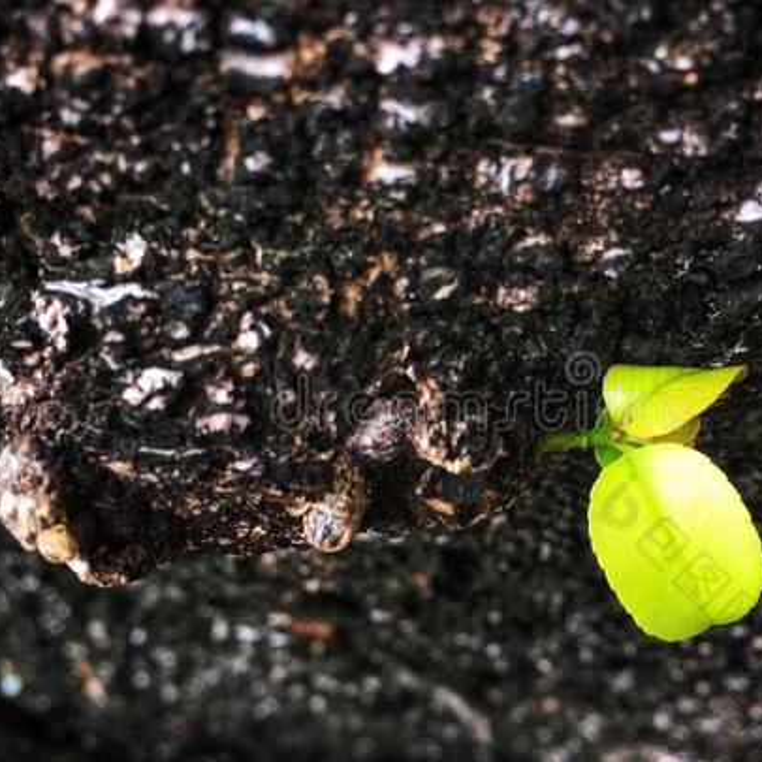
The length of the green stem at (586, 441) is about 0.019 metres.
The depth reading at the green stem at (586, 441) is 0.316 metres.
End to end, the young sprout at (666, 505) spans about 0.051 metres.
